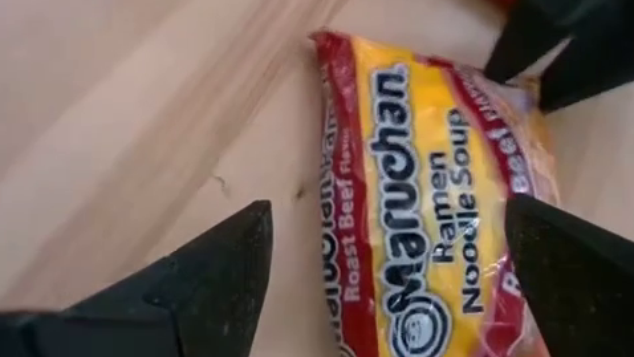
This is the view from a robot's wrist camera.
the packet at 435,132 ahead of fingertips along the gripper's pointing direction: 6.0 centimetres.
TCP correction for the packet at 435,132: 2.3 centimetres right, 0.5 centimetres up.
